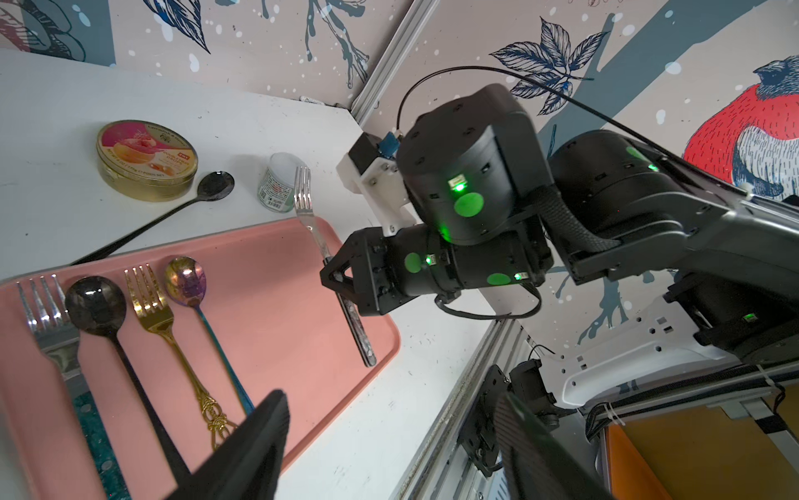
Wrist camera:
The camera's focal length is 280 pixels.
What is the lateral distance, with direction, from the gripper tips to the small jar at x=278, y=183? Round it. -> For the small jar at x=278, y=183: 18 centimeters left.
find the forward offset of the small jar at x=278, y=183 from the fingertips along the tool axis
Round it. -> Around 36 centimeters forward.
